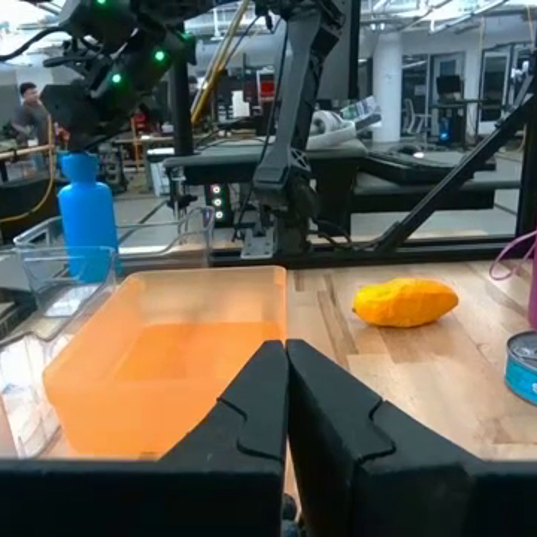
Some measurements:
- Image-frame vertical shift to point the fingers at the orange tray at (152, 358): down
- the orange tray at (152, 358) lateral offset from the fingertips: left 4.2 inches
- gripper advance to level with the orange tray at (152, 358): 14.0 inches
